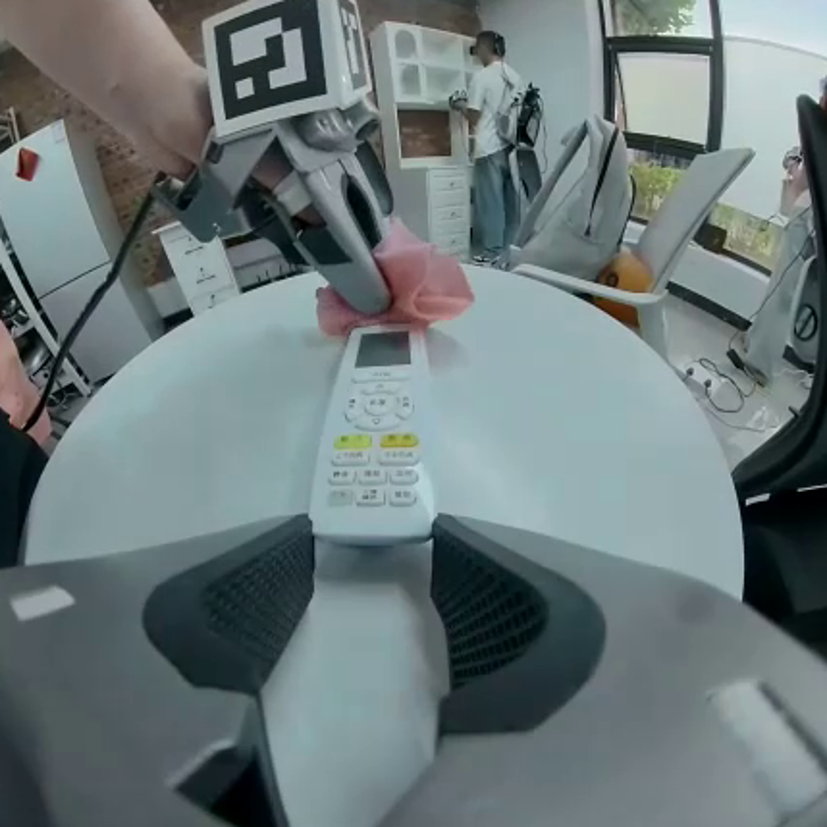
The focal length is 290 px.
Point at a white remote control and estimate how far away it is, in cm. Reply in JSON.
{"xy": [373, 496], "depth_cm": 10.7}
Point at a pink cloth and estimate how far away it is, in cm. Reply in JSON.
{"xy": [428, 288], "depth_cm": 18.3}
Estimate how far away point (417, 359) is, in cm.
16.0
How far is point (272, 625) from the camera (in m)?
0.078
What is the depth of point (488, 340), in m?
0.211
